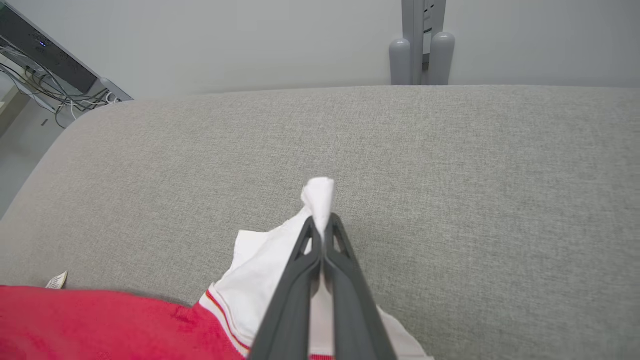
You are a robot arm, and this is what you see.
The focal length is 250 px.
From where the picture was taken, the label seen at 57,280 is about 24.9 cm away.
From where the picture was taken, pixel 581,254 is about 15.0 cm away.
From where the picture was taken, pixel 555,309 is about 13.9 cm away.
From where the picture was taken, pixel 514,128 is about 21.3 cm away.
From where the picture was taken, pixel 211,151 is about 28.9 cm away.
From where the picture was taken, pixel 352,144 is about 24.4 cm away.
